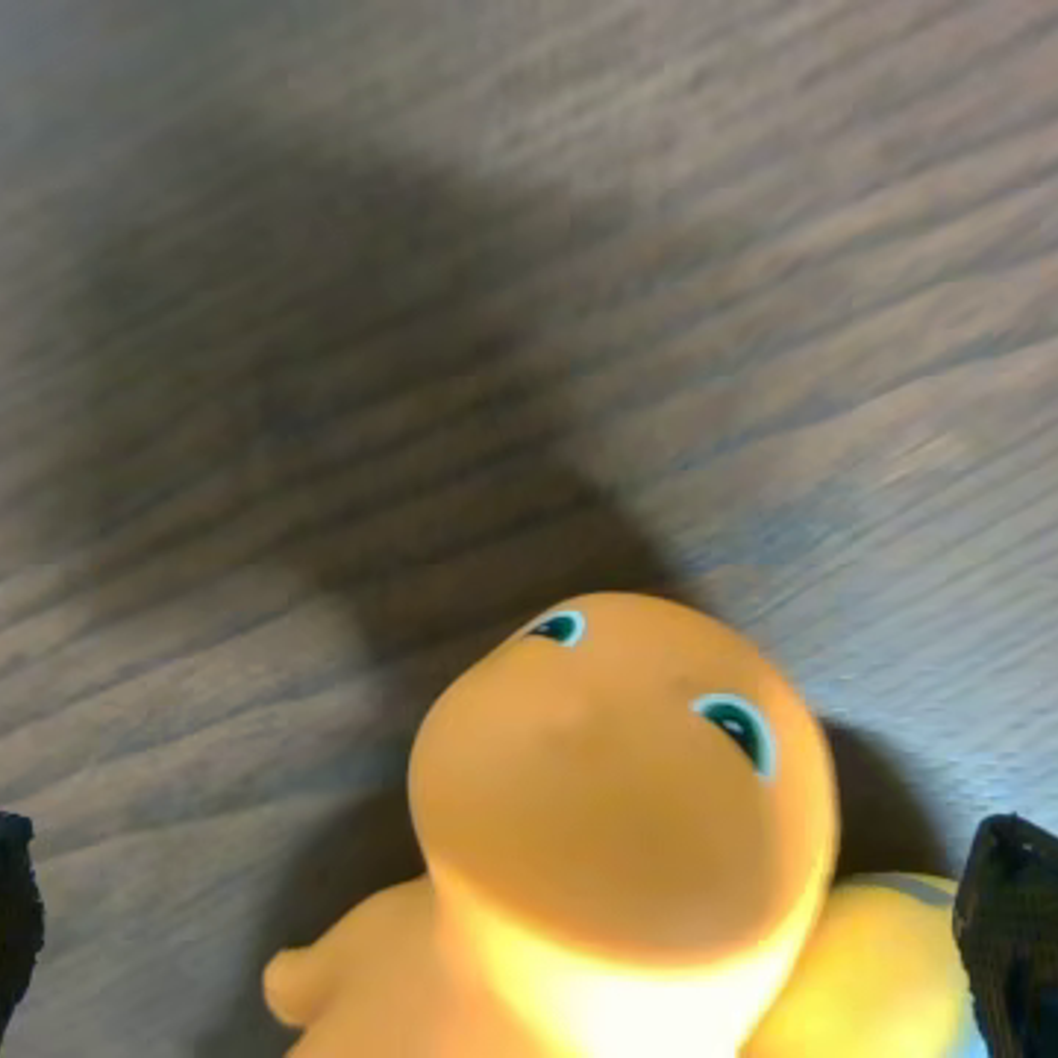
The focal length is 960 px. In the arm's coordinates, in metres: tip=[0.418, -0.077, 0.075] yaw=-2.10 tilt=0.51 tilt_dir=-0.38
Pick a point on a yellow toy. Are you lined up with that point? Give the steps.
Yellow toy: at (598, 936)
Spot straight below the gripper: (495, 796)
Gap right in the image ≈ 0.014 m
Gap up in the image ≈ -0.015 m
Image right, in the arm's axes = (cos(yaw), sin(yaw)) = (cos(-2.10), sin(-2.10)) = (-0.505, -0.863)
Image up, in the arm's axes = (-sin(yaw), cos(yaw)) = (0.863, -0.505)
Move = gap right × image right + gap up × image up = 0.014 × (-0.505, -0.863) + (-0.015) × (0.863, -0.505) = (-0.020, -0.005) m
New position = tip + move = (0.418, -0.077) + (-0.020, -0.005) = (0.398, -0.082) m
Distance to move = √((-0.020)² + (-0.005)²) = 0.021 m
Lined up (within 0.02 m)? 0.021 ≥ 0.02, so no
